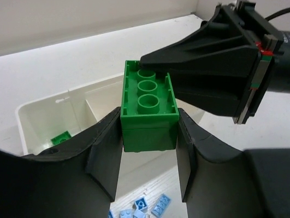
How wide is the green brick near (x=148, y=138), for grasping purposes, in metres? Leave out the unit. 0.031
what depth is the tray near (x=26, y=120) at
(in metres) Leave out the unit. 0.320
